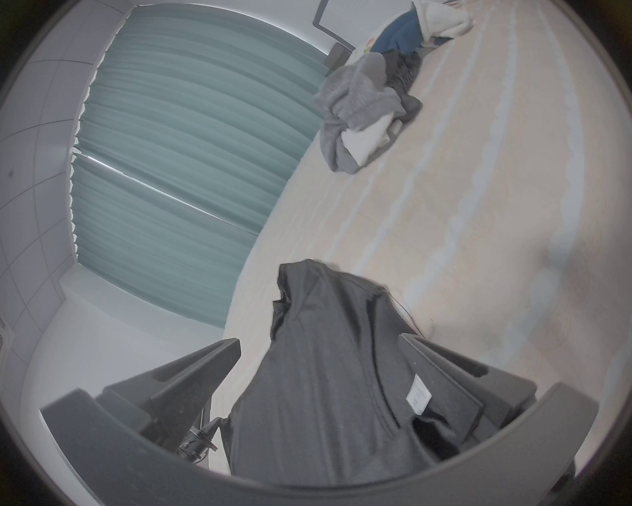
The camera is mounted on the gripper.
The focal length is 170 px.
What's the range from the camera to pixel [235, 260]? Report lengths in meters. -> Pixel [235, 260] sits about 1.730 m away.
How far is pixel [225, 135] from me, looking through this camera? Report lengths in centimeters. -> It's 114.8 cm away.
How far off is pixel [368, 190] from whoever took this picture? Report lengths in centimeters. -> It's 24.4 cm away.
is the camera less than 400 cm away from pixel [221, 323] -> Yes.
